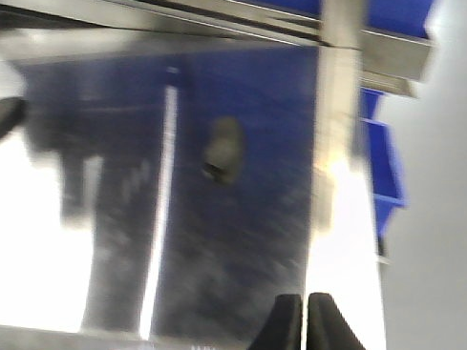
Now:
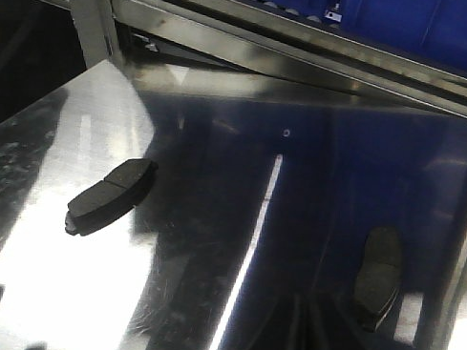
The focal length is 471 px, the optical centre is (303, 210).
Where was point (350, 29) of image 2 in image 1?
out of view
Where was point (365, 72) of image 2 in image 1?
[201, 15]
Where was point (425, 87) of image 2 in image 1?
[254, 24]
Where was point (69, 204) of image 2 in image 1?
out of view
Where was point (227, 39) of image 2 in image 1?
out of view
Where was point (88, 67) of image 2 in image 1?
out of view
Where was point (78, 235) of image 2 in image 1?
out of view
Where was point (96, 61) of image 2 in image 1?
out of view
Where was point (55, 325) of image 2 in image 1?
out of view
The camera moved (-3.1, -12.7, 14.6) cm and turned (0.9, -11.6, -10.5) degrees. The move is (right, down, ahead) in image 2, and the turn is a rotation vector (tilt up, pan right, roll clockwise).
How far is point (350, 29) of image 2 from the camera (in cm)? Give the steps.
In image 1: out of view, so can't triangulate
Depth ≈ 68.6 cm
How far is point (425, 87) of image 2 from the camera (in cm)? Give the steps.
In image 1: (254, 24)
Lens distortion: small
With the camera's turn undone = (254, 24) rotated by (-0.9, 11.6, 10.5) degrees = (383, 34)
Parallax in y = 34 − 87 = -53 px
Pixels from centre = 34 − 210 = -176 px
Depth = (focal length × move down − pixels from centre × move ahead) / parallax = (471 × (-12.7) − (-176) × 14.6) / (-53) = (-5981.7 − (-2569.6)) / (-53) = -3412.1 / (-53) = 64.4 cm
